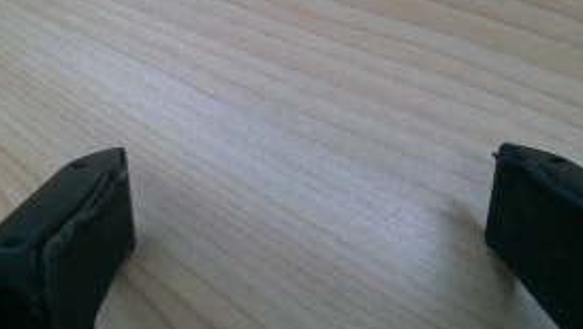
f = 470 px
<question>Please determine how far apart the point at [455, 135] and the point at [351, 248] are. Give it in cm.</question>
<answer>roughly 4.0 cm</answer>
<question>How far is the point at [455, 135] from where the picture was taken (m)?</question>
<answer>roughly 0.117 m</answer>
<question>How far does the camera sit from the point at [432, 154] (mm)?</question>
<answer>roughly 114 mm</answer>
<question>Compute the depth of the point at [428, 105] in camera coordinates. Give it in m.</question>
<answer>roughly 0.121 m</answer>
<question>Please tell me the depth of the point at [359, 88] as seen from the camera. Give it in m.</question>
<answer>roughly 0.122 m</answer>
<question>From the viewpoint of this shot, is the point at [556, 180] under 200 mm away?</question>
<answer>yes</answer>
